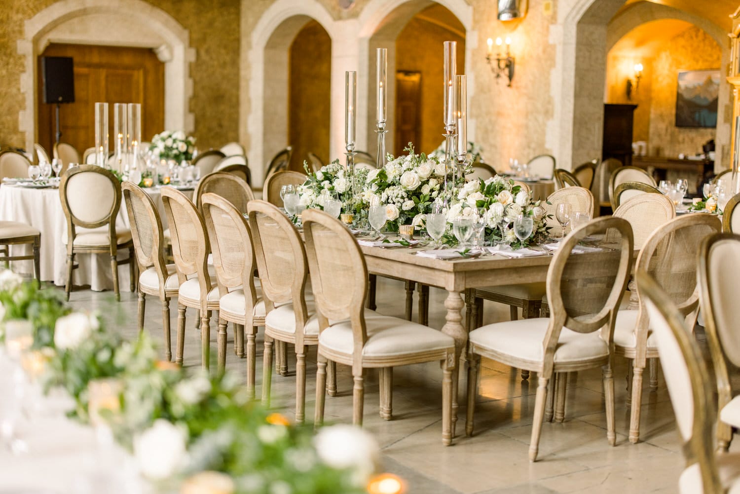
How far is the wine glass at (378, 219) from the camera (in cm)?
419.1
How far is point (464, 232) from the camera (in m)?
3.678
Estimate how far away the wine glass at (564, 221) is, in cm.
410.9
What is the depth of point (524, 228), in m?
3.828
